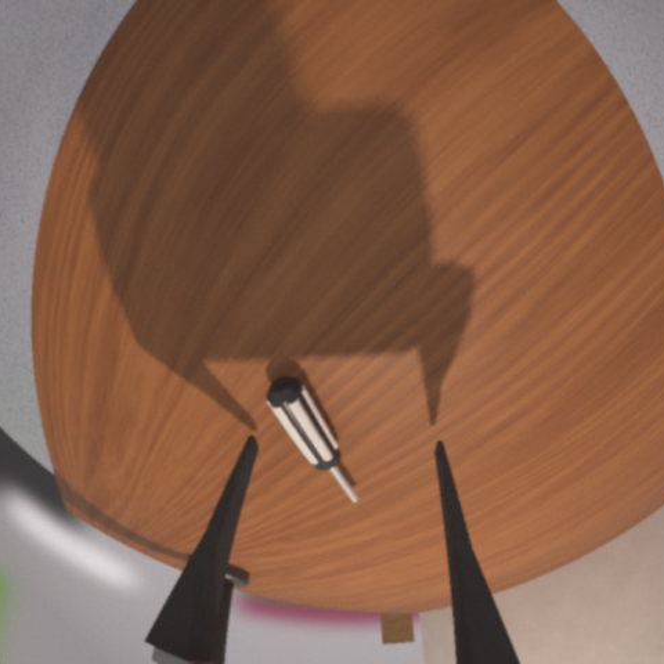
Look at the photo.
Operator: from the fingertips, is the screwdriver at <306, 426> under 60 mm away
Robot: yep
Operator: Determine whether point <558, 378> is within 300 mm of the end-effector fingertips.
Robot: yep
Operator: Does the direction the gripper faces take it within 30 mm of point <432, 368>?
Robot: nope
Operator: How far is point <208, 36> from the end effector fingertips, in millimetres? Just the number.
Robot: 165
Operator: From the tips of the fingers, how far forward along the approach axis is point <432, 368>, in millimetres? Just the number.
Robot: 12
